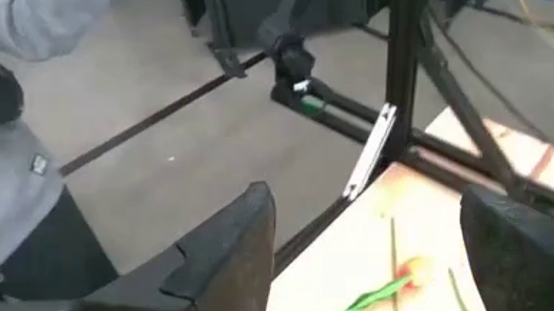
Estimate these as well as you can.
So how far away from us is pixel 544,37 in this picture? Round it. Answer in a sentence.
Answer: The z-distance from the camera to pixel 544,37 is 2.5 m.
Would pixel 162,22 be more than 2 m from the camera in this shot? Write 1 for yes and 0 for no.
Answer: 1
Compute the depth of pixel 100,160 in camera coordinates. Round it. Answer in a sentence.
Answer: From the viewpoint of this photo, pixel 100,160 is 2.2 m away.
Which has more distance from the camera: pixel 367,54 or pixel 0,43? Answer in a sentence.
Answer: Out of pixel 0,43 and pixel 367,54, the one further from the camera is pixel 367,54.
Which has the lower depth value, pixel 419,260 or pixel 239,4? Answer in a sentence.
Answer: Of pixel 419,260 and pixel 239,4, nearest the camera position is pixel 419,260.
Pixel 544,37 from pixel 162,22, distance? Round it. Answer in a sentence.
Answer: As the crow flies, pixel 544,37 to pixel 162,22 is 2.4 m.
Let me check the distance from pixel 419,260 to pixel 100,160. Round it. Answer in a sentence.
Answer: The Euclidean distance from pixel 419,260 to pixel 100,160 measures 1.9 m.
